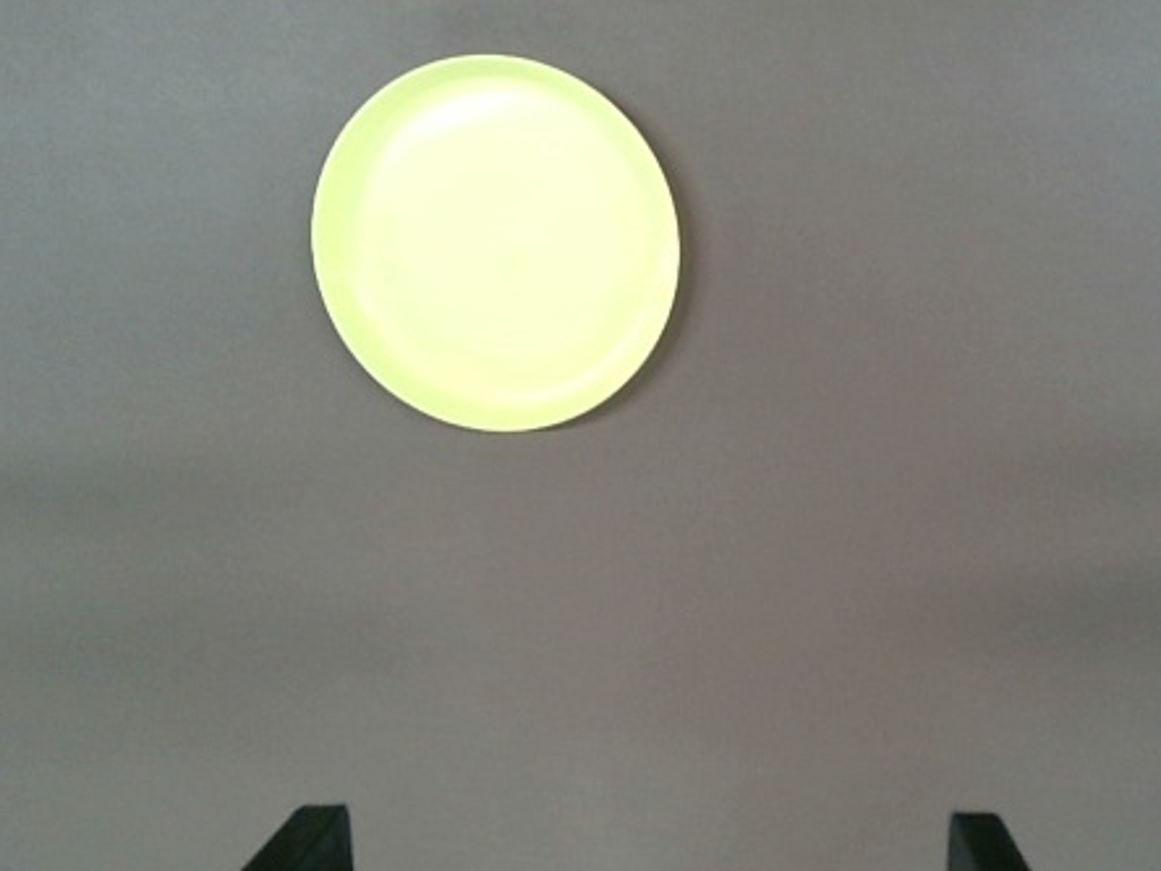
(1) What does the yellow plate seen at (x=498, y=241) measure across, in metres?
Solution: The physical width of the yellow plate seen at (x=498, y=241) comes out to 0.186 m.
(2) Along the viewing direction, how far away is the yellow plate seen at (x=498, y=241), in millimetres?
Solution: The yellow plate seen at (x=498, y=241) lies at roughly 520 mm from the camera.
